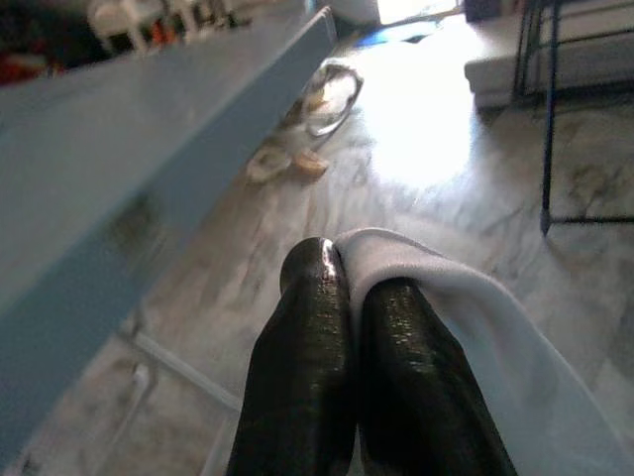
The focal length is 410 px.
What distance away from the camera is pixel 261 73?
29.7 centimetres

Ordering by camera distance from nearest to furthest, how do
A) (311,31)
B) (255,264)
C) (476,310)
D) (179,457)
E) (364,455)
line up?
(364,455), (476,310), (311,31), (179,457), (255,264)

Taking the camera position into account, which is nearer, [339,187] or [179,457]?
[179,457]

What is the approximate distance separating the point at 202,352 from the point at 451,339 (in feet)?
3.338

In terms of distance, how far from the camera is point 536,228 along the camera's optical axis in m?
1.040

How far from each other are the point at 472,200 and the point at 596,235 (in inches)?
12.91

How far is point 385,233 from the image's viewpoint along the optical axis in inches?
3.65

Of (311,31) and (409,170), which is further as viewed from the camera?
(409,170)

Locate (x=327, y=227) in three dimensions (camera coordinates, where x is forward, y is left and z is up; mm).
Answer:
(1260, -19, 30)

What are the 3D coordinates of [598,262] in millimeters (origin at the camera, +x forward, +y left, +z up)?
(917, -635, -57)

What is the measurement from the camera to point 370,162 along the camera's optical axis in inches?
59.18

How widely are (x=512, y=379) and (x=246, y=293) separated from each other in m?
1.065

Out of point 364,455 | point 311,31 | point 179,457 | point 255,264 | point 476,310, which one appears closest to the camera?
point 364,455

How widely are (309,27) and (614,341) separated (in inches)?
32.48

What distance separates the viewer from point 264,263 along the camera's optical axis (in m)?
1.202

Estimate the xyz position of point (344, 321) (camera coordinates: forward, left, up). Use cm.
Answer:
(6.5, -0.4, -1.4)

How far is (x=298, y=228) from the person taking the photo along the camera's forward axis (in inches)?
50.88

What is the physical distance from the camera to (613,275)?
2.907 feet

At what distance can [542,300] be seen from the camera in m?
0.882

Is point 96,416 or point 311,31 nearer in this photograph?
point 311,31

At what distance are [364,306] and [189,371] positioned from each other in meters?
0.690

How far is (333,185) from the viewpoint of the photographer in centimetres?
143.8

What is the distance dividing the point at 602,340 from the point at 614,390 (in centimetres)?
10.5
